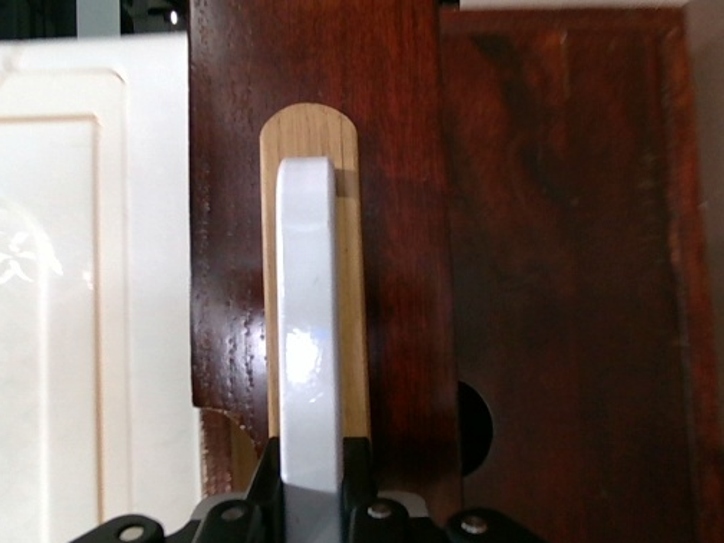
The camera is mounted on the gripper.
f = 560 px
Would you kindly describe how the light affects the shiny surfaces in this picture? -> Light reflects off the glossy surfaces, leaving a bright, washed-out glare spot near the middle.
Distance from pixel column 204, row 387 to pixel column 602, row 254, in inches? -> 6.1 inches
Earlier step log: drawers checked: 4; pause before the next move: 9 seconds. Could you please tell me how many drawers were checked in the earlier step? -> According to the log, 4 drawers were checked.
Say the depth of the white handle @ column 309, row 326. Measure in inches. -> 5.4 inches
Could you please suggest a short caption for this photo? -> Wrist view of furniture up close
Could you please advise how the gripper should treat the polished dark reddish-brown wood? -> Please move slowly and avoid scraping it, since hard contact could scratch the glossy finish.
What's the length of the vector from the white handle @ column 309, row 326 to the tan strip @ column 354, row 267, in inches? -> 1.0 inches
